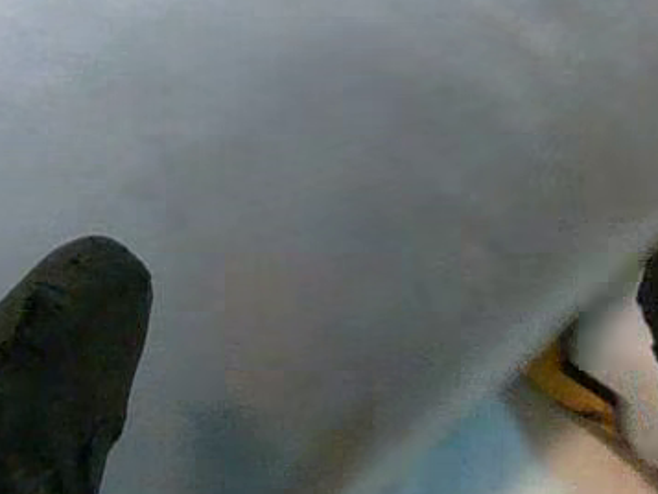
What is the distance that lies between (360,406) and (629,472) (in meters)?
0.126

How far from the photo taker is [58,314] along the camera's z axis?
0.079 m

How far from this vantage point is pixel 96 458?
0.082 m

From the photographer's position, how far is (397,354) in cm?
14.9

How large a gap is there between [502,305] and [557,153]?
39 millimetres

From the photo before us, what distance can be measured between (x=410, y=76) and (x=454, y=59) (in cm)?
1.3

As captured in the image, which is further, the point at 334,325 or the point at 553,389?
the point at 553,389

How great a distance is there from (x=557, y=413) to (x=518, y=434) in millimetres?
14

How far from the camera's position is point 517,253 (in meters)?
0.167

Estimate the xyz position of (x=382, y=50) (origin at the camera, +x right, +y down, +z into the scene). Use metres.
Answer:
(0.012, -0.044, 0.167)

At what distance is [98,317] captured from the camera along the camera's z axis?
8.5 centimetres

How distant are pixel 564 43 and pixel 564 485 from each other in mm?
134

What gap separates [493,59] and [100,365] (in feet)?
0.407

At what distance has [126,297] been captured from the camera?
93 mm

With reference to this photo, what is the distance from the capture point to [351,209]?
0.500ft

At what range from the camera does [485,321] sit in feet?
0.532

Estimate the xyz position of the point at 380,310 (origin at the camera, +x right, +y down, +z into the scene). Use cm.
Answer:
(1.0, 1.3, 14.9)

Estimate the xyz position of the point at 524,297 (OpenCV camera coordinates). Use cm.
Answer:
(4.4, 1.2, 16.8)

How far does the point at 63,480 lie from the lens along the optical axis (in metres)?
0.073
